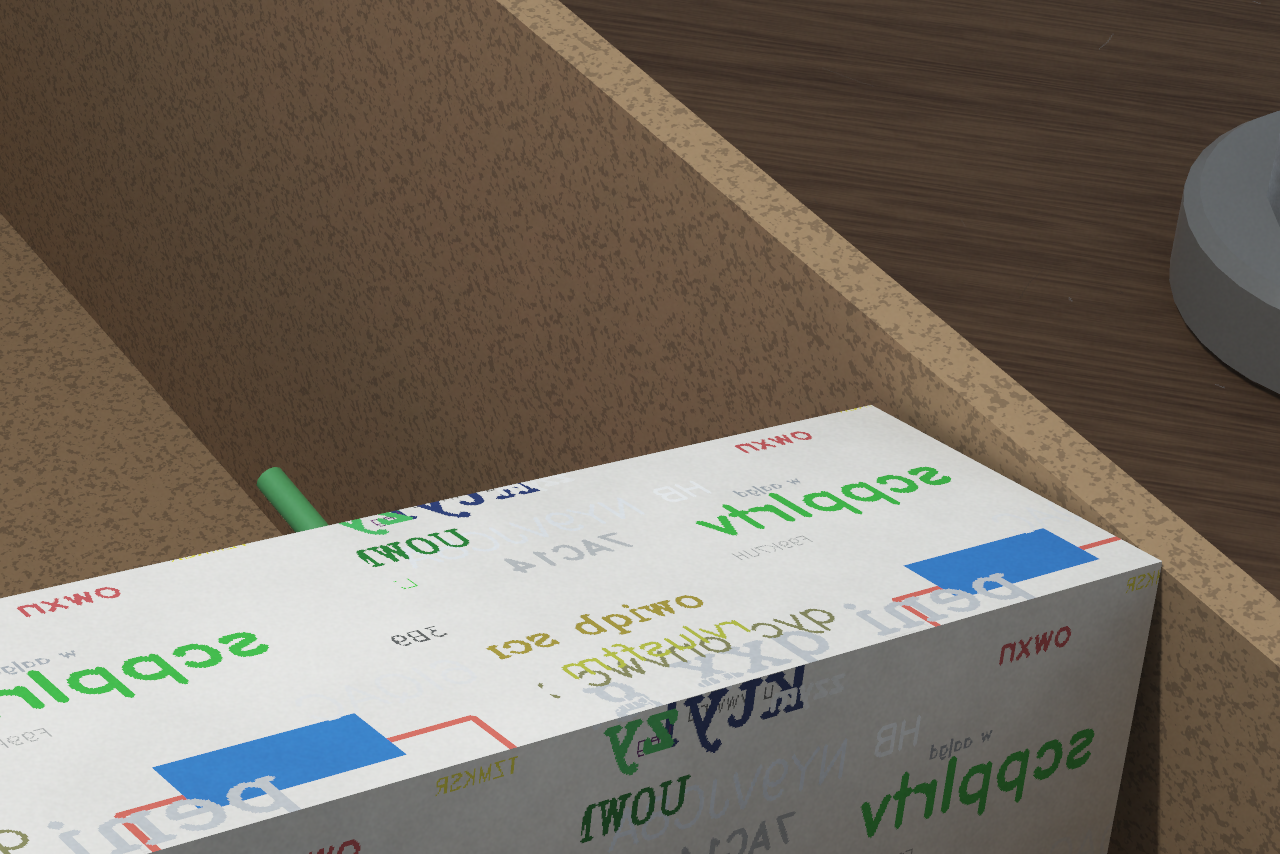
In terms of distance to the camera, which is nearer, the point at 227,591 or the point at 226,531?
the point at 227,591

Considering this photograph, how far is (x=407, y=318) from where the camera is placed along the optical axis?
0.655 meters

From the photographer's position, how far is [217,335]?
0.756 metres

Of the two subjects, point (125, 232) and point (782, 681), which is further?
point (125, 232)

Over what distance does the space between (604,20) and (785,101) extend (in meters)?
0.071

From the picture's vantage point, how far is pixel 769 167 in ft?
2.964

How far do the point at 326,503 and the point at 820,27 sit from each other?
30.3cm

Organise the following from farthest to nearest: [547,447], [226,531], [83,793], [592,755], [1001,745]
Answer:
[226,531], [547,447], [1001,745], [592,755], [83,793]

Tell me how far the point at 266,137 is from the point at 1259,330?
29.1 centimetres

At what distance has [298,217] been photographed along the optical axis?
68.5 cm

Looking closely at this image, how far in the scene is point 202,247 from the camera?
0.743 m

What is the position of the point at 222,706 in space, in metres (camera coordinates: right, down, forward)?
(-0.054, 0.036, 0.383)

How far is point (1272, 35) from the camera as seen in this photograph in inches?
38.11

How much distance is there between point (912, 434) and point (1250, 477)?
0.336 metres

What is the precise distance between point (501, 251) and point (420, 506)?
0.545 feet

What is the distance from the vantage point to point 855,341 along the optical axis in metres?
0.504

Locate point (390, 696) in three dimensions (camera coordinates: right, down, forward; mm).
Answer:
(-33, 35, 390)

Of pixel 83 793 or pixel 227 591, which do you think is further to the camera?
pixel 227 591

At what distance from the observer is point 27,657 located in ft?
1.278

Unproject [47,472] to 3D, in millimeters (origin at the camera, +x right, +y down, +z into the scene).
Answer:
(-156, 12, 784)

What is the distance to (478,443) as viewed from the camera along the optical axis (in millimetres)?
647

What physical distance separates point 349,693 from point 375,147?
26.5 cm

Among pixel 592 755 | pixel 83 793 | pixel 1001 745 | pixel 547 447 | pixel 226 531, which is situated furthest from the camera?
pixel 226 531
